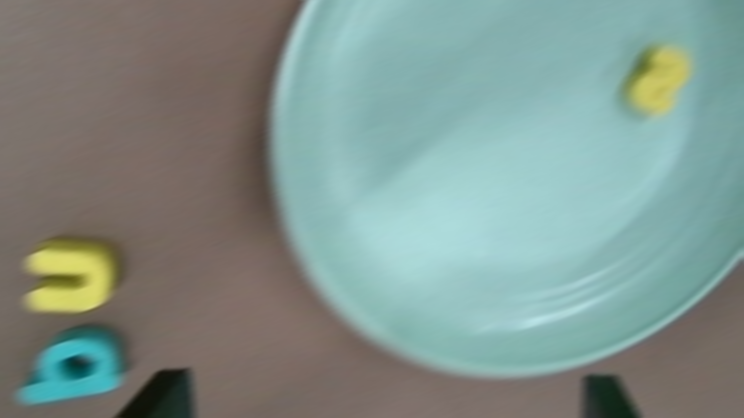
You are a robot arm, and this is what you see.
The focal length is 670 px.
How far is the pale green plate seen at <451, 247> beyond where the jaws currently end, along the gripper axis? roughly 0.096 meters
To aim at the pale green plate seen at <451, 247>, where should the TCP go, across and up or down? right 0.017 meters / up 0.009 meters
